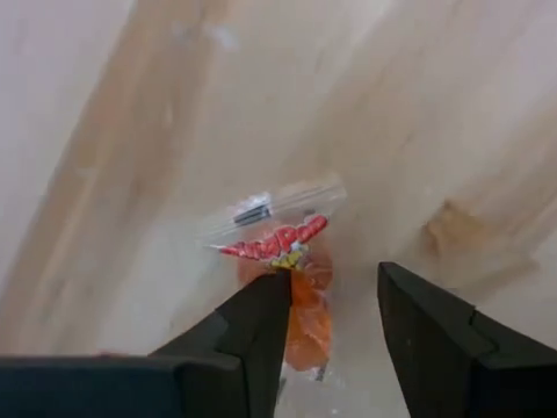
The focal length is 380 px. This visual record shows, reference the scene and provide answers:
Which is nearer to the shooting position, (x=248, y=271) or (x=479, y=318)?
(x=479, y=318)

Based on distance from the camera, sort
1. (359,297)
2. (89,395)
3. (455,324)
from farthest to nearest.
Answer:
(359,297)
(455,324)
(89,395)

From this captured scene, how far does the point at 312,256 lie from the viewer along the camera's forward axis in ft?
0.347

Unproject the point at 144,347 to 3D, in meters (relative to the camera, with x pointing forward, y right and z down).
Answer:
(0.120, -0.042, 0.044)

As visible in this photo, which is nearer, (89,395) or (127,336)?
(89,395)

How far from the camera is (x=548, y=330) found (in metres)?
0.118

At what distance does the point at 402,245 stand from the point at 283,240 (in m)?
0.034

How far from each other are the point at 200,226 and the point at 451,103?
0.071 m

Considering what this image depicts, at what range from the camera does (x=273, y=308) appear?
7.8cm

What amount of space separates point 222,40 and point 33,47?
1.63 inches

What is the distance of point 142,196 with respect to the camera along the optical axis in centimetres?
9.9

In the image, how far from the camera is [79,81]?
0.088 metres

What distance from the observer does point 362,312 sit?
114mm

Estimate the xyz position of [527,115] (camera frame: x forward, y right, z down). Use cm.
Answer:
(9.0, 6.2, -2.3)

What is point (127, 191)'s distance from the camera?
9.8cm

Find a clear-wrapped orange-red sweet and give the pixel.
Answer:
(286,261)

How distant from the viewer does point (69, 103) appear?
90 millimetres
